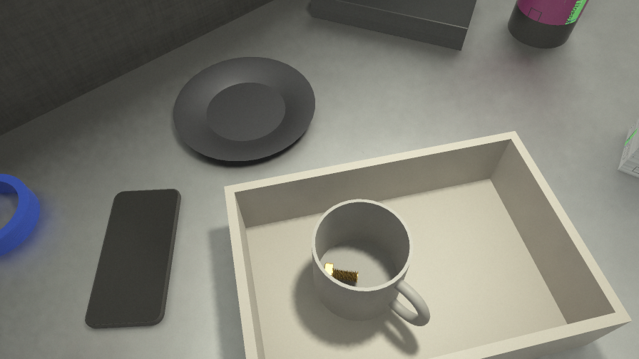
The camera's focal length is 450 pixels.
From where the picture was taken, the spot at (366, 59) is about 63.7 centimeters away.
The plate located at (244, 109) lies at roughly 58.1 centimeters from the camera.
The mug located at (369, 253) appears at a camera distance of 46.1 centimeters.
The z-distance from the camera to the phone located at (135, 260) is 45.9 centimeters.
